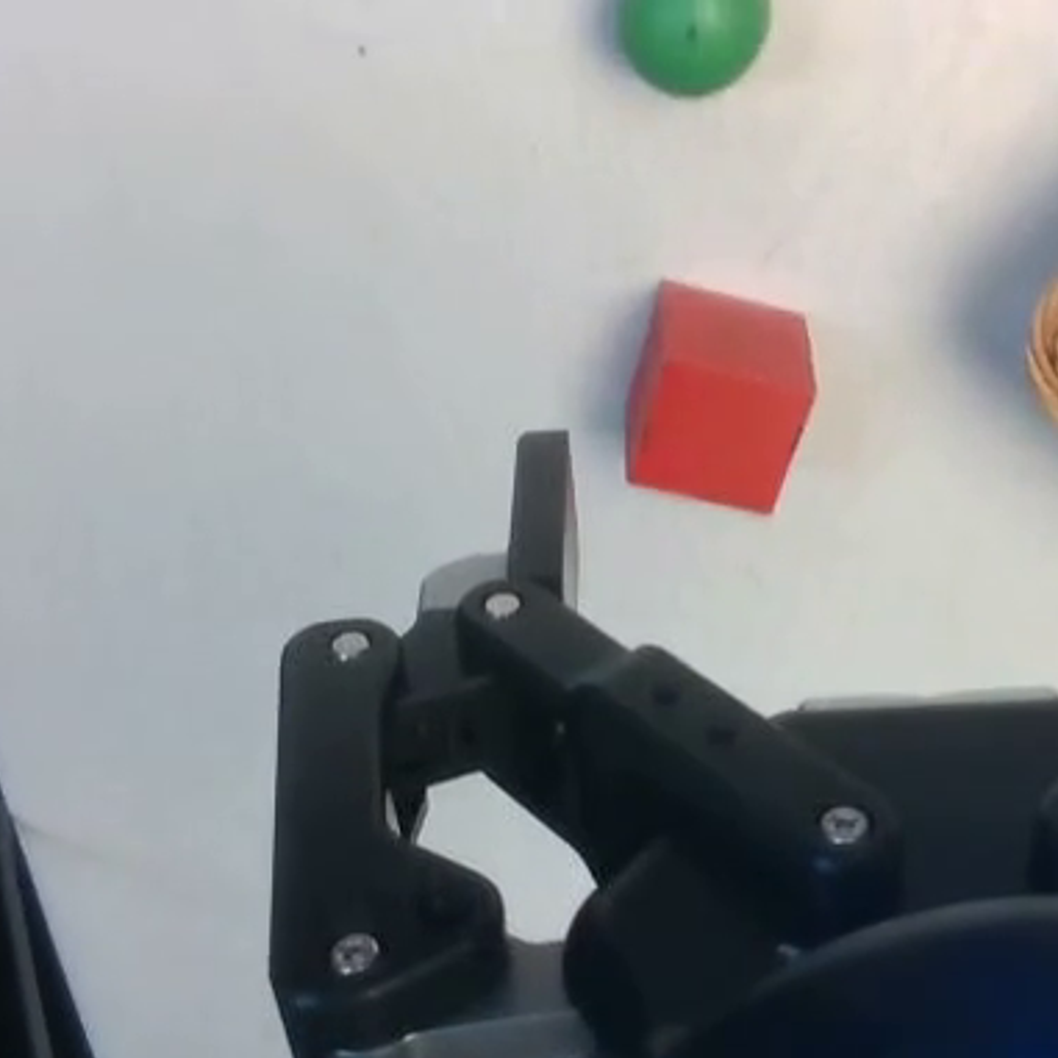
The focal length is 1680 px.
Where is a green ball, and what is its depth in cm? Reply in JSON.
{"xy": [692, 48], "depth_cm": 45.9}
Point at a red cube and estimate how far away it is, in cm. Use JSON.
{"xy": [723, 387], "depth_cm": 51.7}
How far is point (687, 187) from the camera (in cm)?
52.8
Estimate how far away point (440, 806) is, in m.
0.705
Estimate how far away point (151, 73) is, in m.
0.504
